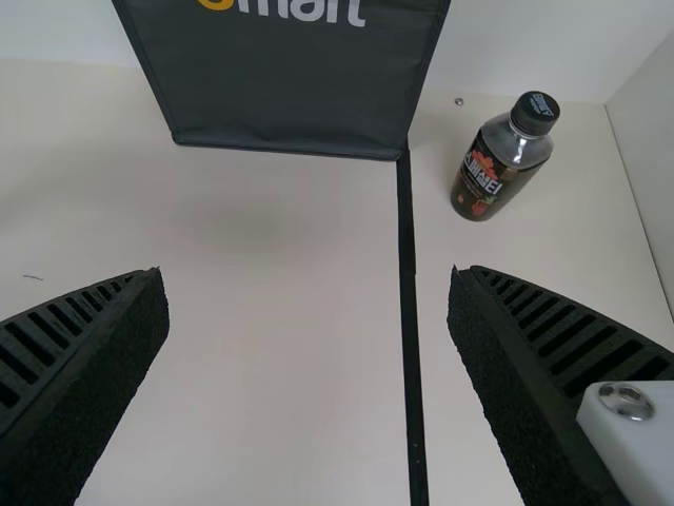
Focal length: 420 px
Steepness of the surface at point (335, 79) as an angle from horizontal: 88 deg
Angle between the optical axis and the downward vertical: 25 deg
